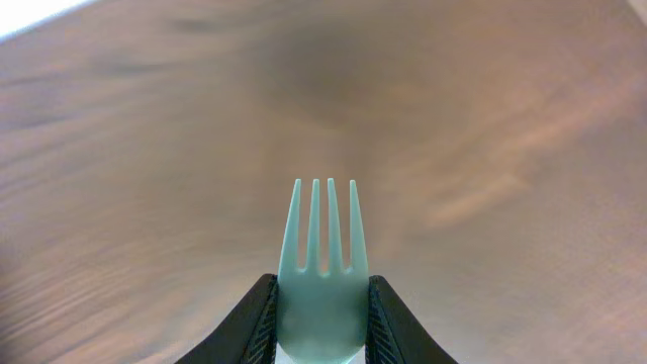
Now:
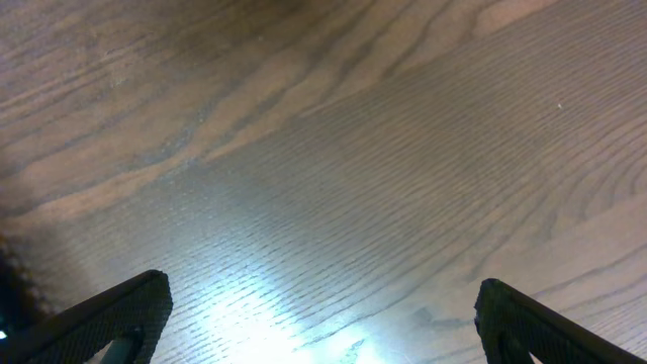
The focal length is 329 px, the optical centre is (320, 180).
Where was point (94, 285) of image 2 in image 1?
out of view
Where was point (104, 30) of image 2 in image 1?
[123, 250]
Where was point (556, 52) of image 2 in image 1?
[507, 241]
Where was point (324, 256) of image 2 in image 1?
out of view
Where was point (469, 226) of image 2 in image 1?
out of view
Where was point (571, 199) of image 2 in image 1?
out of view
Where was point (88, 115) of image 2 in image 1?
[104, 315]
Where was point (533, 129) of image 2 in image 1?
[496, 317]
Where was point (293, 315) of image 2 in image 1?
out of view
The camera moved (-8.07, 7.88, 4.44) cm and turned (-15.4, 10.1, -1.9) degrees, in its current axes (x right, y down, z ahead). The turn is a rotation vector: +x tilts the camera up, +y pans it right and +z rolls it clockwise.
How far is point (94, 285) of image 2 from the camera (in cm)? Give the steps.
In image 1: out of view, so can't triangulate
Estimated depth ≈ 23.1 cm
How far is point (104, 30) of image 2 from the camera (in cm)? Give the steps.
In image 1: (123, 250)
Lens distortion: small
Corrected for the turn = (123, 250) rotated by (15.4, -10.1, 1.9) degrees = (38, 155)
Shift in y = 155 - 30 = 125 px
Pixels from centre = 155 - 180 = -25 px
Depth = (focal length * move down - pixels from centre * move ahead) / shift = (329 * 7.88 - (-25) * 4.44) / 125 = (2592.52 - (-111)) / 125 = 2703.52 / 125 = 21.6 cm
